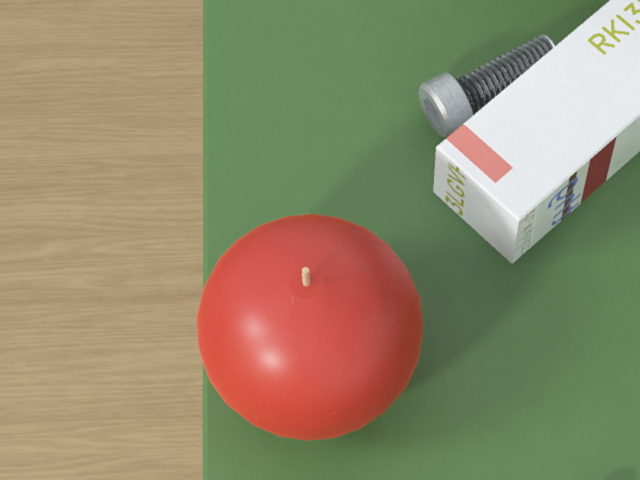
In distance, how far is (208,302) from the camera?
0.646 meters

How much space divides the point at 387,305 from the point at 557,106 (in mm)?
120

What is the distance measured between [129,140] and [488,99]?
0.815 metres

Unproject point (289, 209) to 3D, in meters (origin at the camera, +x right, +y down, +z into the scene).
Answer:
(-0.012, -0.012, 0.726)

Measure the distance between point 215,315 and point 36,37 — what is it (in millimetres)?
967

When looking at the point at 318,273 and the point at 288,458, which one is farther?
the point at 288,458

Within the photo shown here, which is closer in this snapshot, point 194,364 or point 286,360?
point 286,360

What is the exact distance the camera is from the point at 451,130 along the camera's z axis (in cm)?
72.3

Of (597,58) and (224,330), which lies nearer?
(224,330)

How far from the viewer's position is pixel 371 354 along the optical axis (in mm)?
629

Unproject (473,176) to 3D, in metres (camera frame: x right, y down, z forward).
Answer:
(0.058, -0.024, 0.687)

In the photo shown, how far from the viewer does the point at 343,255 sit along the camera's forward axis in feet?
2.085

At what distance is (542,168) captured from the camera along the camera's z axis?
2.257ft

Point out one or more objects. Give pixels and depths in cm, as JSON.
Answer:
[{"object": "bolt", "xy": [476, 86], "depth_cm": 72.8}]

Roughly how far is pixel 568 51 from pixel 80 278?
0.810m

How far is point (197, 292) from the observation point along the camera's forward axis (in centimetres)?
145.2

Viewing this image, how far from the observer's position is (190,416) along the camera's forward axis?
1.405 m

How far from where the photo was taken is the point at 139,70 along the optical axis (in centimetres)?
154.5
